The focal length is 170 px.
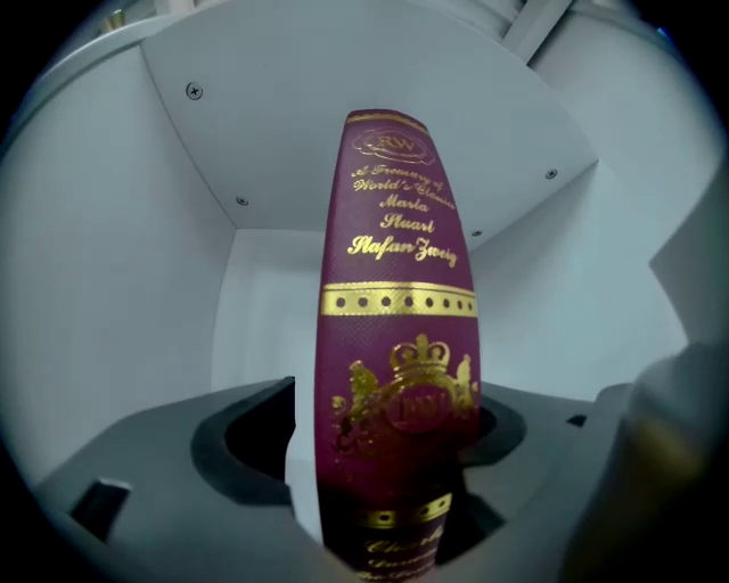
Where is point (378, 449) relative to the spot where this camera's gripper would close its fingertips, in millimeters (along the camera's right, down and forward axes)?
(-4, -10, -72)

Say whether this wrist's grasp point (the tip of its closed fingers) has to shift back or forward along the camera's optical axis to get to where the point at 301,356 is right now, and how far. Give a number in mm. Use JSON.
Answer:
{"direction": "forward", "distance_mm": 79}

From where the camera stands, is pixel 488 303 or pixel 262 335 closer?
pixel 262 335

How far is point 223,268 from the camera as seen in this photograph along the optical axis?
18.5 centimetres

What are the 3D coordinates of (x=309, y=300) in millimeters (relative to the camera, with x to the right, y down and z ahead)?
(-69, 11, 207)

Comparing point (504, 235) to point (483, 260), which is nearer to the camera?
point (504, 235)

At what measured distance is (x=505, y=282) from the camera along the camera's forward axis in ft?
0.679

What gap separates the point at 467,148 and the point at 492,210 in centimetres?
9.9

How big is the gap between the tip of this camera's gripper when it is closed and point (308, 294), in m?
0.136

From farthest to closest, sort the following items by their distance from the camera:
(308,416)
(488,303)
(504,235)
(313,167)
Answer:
(488,303), (504,235), (308,416), (313,167)

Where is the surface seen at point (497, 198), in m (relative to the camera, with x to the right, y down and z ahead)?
(0.152, -0.107, 0.155)

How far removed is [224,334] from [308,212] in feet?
0.594

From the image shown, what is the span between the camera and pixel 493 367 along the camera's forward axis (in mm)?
210

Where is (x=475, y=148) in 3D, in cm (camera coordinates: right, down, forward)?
(9.4, -12.2, 10.6)

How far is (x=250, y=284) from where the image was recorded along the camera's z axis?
0.195 meters

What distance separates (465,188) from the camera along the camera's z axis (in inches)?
5.87

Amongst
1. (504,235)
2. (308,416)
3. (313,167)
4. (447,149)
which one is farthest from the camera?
(504,235)

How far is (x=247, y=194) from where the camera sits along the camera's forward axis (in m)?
0.149

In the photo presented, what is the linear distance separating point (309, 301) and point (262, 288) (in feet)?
0.205

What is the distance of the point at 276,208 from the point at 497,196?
25.5 centimetres

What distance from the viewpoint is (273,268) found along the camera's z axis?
0.206 meters

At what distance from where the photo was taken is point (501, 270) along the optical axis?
0.213 m

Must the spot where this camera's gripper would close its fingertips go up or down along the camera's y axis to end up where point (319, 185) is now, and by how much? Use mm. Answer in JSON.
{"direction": "up", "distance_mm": 159}

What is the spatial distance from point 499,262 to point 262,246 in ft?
1.111

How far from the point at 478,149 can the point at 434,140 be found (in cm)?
4.2

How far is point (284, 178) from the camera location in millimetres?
138

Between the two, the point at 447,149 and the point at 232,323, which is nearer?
the point at 447,149
